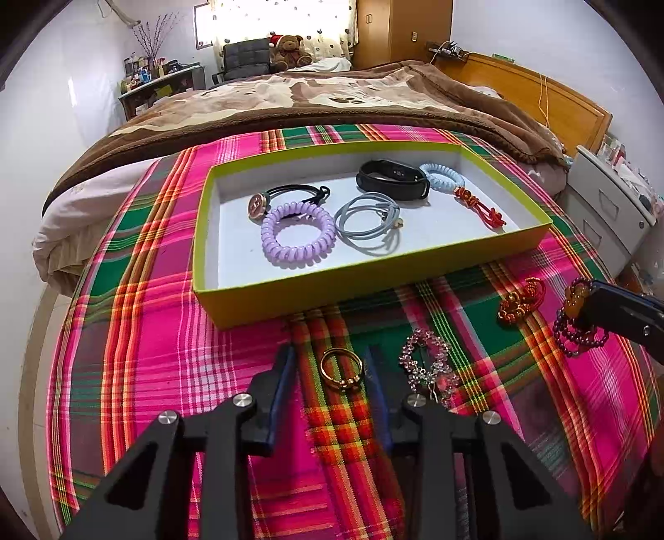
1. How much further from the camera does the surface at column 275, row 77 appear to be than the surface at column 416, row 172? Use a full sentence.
Relative to the camera, the surface at column 275, row 77 is deeper than the surface at column 416, row 172 by 92.8 centimetres.
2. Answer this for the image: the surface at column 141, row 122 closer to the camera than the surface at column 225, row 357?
No
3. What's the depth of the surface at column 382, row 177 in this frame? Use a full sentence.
The distance between the lens and the surface at column 382, row 177 is 23.4 centimetres.
